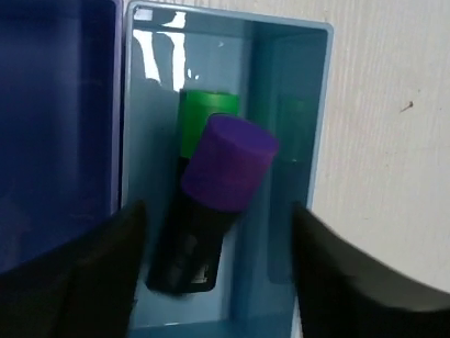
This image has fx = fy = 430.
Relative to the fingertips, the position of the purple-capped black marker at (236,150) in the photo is higher.
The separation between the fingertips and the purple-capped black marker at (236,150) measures 2.3 cm.
